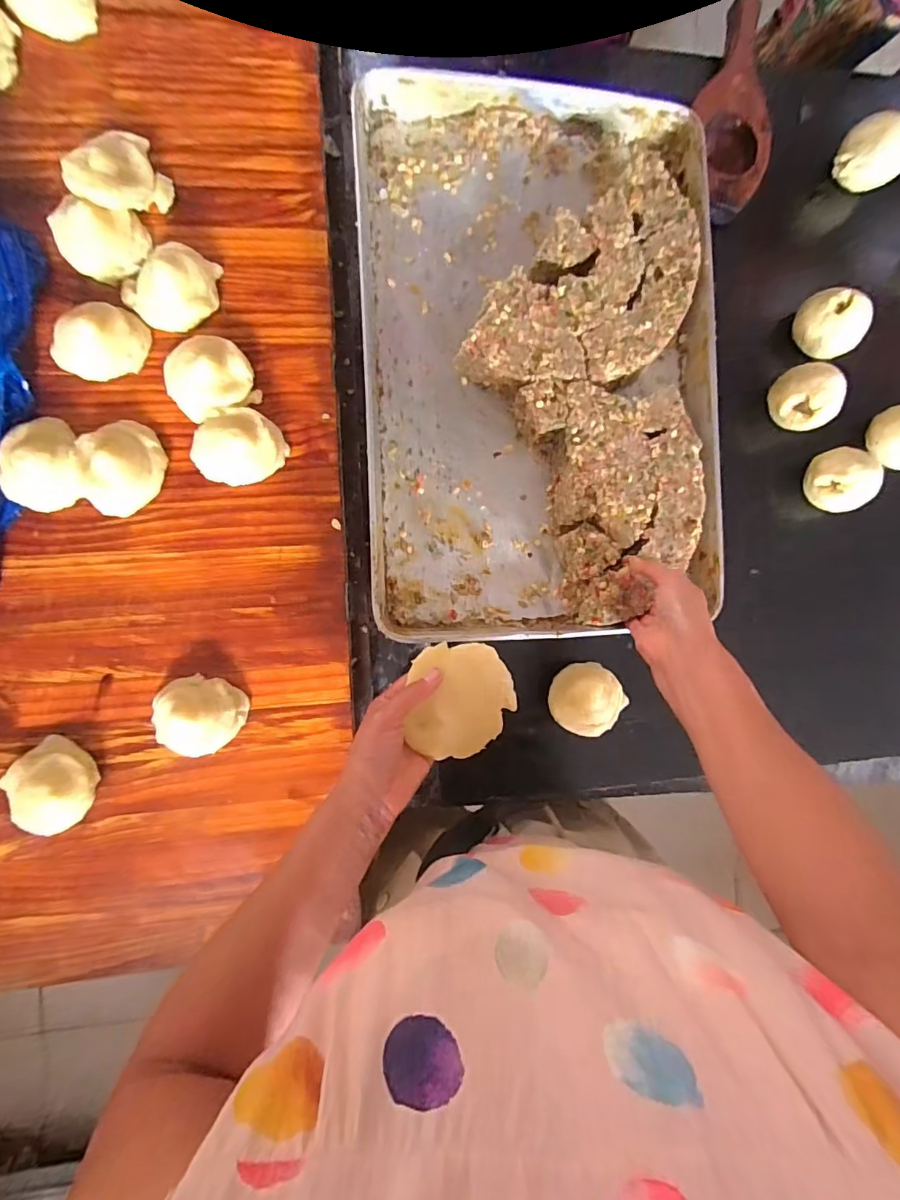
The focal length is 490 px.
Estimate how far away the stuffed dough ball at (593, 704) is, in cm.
55.2
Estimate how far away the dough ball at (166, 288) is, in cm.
48.9
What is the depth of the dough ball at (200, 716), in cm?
48.6
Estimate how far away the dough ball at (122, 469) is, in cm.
47.9
